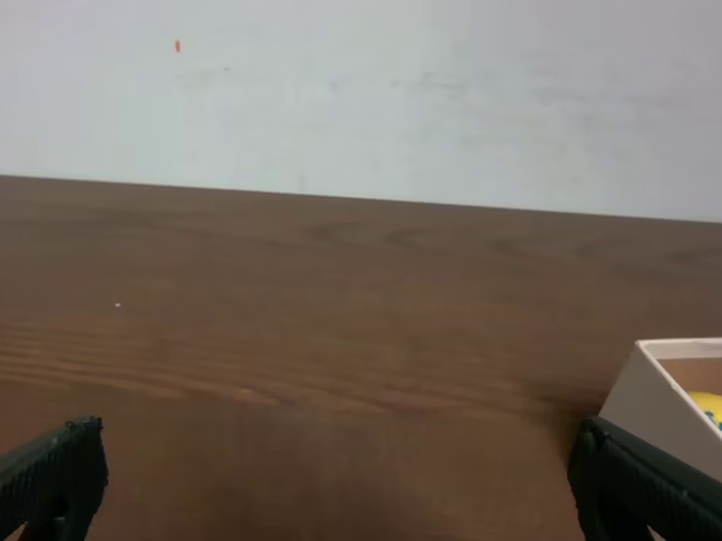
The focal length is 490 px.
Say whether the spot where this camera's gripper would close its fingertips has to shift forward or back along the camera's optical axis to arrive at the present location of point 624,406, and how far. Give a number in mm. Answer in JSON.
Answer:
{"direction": "forward", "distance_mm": 151}

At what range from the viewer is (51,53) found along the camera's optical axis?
0.525 metres

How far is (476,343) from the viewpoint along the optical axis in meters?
0.392

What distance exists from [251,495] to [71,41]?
526 mm

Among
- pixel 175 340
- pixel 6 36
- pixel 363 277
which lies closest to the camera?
pixel 175 340

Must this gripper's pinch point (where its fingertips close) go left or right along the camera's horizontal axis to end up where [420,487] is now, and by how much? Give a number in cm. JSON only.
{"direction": "right", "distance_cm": 4.0}

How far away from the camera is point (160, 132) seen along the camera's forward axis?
0.573 metres

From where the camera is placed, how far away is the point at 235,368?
0.342 meters

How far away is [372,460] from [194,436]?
108mm

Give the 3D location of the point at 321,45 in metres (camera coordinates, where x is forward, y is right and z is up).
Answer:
(0.525, -0.044, 0.243)

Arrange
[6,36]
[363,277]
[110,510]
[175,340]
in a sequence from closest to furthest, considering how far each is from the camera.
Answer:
[110,510]
[175,340]
[363,277]
[6,36]

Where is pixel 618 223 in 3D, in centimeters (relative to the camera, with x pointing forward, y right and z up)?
(61.2, 31.3, 5.8)

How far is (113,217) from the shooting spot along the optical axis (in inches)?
20.58

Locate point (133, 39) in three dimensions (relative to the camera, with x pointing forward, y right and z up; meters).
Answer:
(0.520, -0.251, 0.254)

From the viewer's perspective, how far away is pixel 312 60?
1.748 feet

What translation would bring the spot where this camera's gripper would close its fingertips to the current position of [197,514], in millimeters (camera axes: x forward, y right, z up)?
(154, -79, -94)

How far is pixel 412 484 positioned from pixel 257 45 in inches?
18.26

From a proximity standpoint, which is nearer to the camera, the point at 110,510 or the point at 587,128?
the point at 110,510

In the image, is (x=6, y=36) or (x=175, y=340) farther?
(x=6, y=36)

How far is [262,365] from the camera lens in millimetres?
348

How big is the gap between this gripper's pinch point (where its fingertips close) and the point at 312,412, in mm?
230

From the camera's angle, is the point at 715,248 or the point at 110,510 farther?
the point at 715,248

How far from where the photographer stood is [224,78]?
0.542 metres

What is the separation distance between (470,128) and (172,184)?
0.371 meters

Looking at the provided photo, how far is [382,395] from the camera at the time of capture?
1.098ft

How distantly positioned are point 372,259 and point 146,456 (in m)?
0.280

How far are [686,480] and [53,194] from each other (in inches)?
25.78
